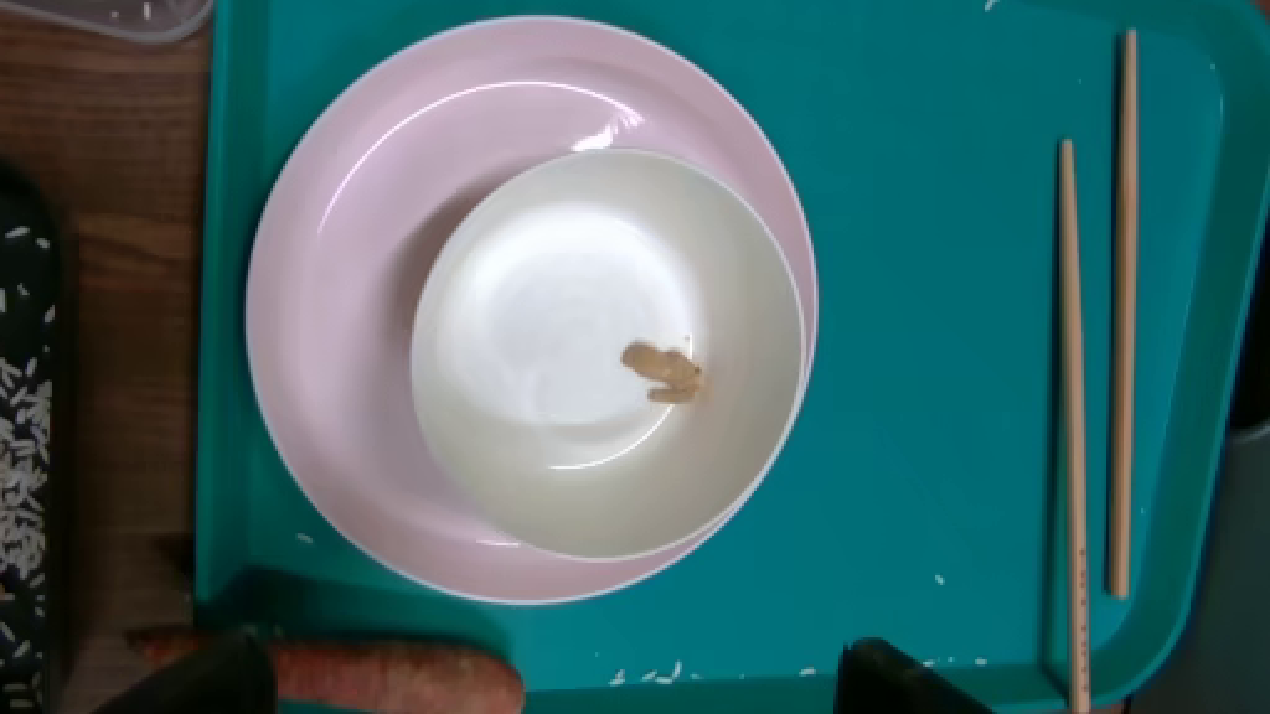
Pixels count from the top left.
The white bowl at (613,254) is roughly 12 cm across.
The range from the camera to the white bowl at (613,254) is 27 cm.
